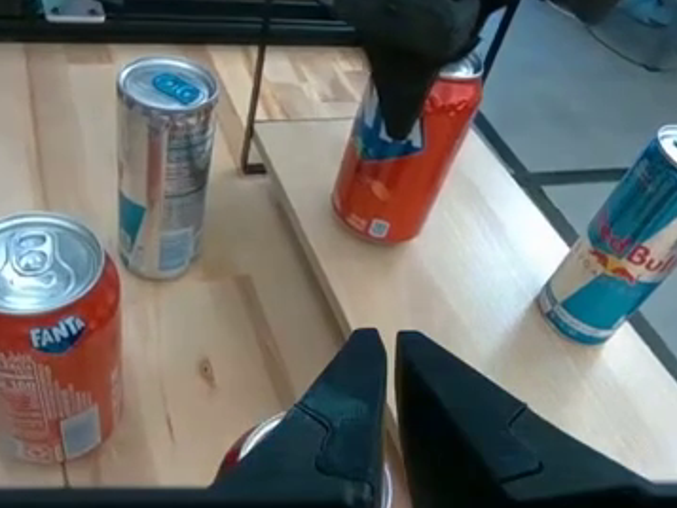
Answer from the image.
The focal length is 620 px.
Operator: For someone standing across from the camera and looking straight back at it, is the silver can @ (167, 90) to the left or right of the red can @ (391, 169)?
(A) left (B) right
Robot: (B)
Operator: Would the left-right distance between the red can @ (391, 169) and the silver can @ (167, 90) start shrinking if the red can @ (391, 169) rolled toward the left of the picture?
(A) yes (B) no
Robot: (A)
